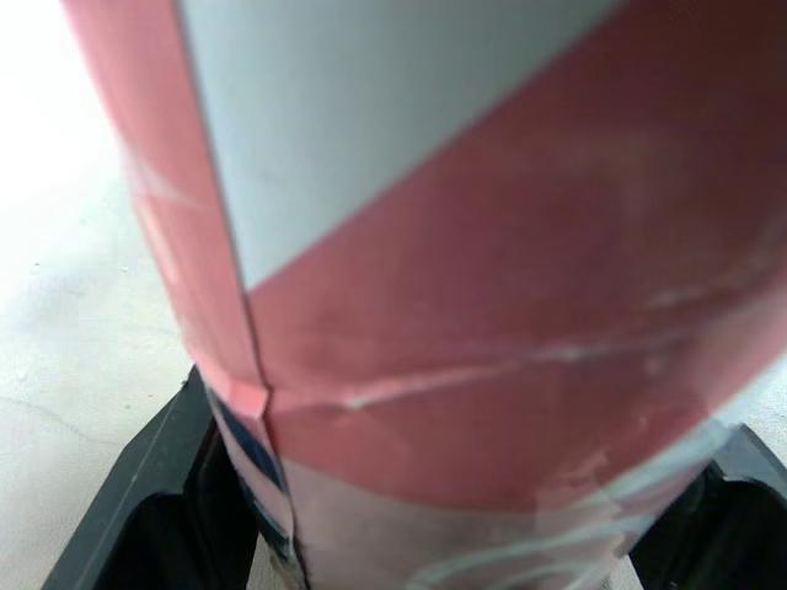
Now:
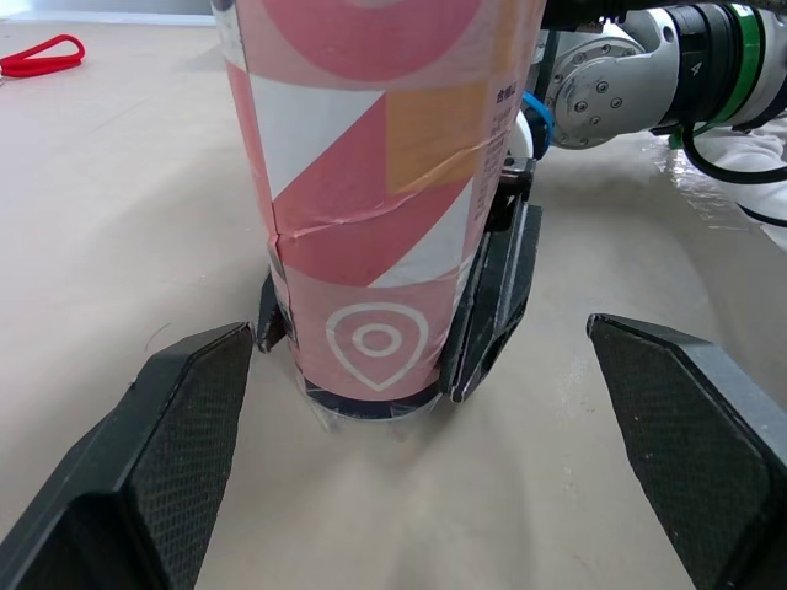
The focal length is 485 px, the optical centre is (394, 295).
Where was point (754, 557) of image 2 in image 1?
on the gripper
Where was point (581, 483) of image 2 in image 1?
out of view
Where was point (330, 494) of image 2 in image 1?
out of view
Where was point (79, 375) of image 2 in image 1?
out of view
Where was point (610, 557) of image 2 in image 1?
out of view
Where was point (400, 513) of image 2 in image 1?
out of view
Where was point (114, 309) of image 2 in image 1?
out of view
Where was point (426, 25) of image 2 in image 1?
moved
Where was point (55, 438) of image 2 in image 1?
out of view
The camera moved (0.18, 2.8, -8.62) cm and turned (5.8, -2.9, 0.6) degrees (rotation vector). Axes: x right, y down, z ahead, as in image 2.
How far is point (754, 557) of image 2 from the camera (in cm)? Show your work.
Same point in image 1: it moves with the camera, so can't triangulate
Estimated depth ≈ 5.9 cm
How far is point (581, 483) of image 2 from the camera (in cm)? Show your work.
Same point in image 1: out of view, so can't triangulate
Estimated depth ≈ 12.1 cm
